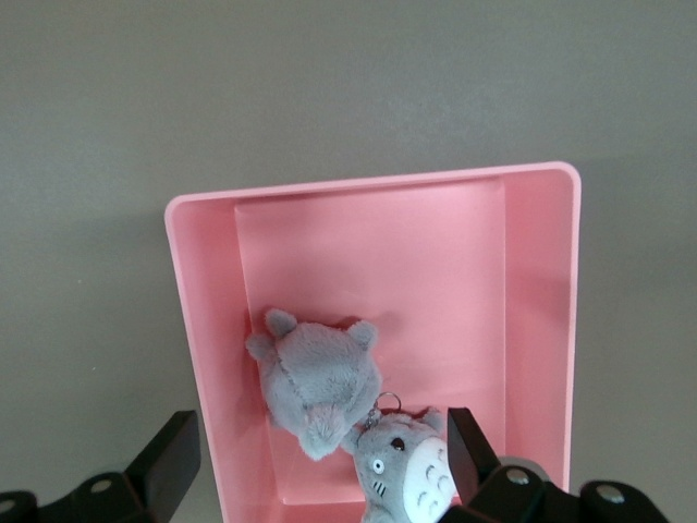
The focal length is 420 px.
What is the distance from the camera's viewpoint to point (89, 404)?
390 mm

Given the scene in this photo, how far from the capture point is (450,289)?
35.2 cm

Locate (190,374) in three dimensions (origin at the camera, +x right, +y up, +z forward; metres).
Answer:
(-0.146, -0.101, 0.380)

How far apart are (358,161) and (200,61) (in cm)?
14.1

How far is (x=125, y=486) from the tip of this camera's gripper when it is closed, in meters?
0.076

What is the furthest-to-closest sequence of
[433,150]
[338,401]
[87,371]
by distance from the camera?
[87,371] > [433,150] > [338,401]

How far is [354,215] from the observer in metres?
0.340

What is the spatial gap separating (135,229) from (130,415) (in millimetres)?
178

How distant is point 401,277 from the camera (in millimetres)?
351

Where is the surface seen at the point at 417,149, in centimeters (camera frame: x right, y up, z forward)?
(5.2, 8.8, 32.7)

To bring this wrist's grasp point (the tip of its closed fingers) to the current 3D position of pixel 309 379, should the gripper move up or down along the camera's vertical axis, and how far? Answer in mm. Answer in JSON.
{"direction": "down", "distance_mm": 24}

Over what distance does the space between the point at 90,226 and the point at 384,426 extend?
29.6 cm

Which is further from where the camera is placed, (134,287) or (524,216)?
(134,287)

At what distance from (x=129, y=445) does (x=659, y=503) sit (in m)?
0.508

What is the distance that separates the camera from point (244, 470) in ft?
1.096

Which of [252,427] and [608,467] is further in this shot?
[608,467]

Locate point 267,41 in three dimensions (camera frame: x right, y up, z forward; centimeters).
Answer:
(-6.2, 16.5, 31.2)

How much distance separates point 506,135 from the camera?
0.323 m

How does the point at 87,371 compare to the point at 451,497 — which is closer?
the point at 451,497

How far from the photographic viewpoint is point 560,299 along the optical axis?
0.263 metres

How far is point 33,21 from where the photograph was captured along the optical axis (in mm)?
313

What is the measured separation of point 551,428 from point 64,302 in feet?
1.333

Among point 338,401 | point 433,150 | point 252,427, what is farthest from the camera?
point 252,427

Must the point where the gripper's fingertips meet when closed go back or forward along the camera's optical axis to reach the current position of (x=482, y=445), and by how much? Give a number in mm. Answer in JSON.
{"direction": "back", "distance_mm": 42}

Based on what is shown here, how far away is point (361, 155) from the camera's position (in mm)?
329

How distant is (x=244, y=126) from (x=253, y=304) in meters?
0.146

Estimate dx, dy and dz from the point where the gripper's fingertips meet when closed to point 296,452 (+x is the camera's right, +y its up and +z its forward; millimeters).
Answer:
(-40, -119, 231)
